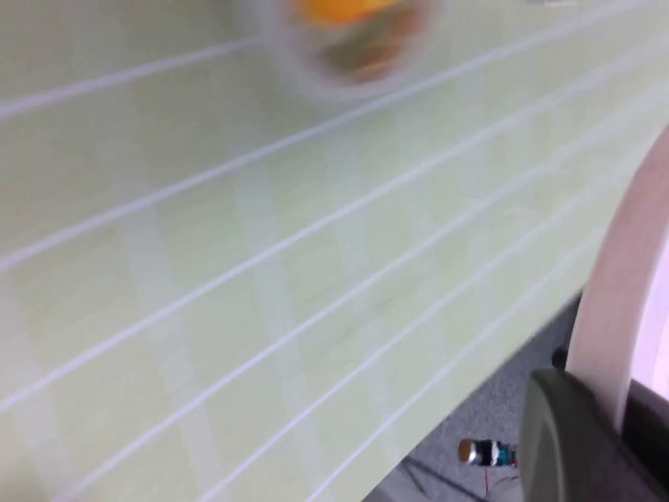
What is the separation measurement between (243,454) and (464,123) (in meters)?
0.219

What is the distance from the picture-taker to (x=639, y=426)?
9.2 centimetres

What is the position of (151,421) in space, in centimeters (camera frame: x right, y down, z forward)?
(-6.8, 6.2, 24.2)

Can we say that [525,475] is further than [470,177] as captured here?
No

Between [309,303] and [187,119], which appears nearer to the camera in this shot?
[187,119]

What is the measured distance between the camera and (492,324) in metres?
0.413

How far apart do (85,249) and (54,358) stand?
3.8cm

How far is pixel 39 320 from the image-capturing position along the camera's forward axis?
0.681 ft

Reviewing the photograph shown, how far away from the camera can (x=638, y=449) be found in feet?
0.297

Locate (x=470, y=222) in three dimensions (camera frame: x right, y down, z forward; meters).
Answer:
(0.085, -0.022, 0.382)

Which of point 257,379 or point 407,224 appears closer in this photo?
point 257,379

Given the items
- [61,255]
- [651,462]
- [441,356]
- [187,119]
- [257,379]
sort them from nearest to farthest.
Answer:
[651,462] < [61,255] < [187,119] < [257,379] < [441,356]

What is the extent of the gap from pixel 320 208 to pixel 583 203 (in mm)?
281

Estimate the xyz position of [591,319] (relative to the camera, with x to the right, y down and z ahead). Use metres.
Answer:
(0.043, 0.010, 0.106)

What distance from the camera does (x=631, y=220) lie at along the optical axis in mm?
105

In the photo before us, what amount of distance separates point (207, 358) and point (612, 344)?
0.606 ft

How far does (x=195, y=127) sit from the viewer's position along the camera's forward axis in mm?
239

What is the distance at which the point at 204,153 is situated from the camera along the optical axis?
0.244m

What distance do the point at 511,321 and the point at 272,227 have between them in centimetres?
22.3

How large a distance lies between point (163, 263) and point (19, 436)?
0.245 ft

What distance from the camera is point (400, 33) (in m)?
0.314

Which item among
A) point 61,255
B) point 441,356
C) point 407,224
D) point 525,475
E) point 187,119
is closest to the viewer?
point 525,475

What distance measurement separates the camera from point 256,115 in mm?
259
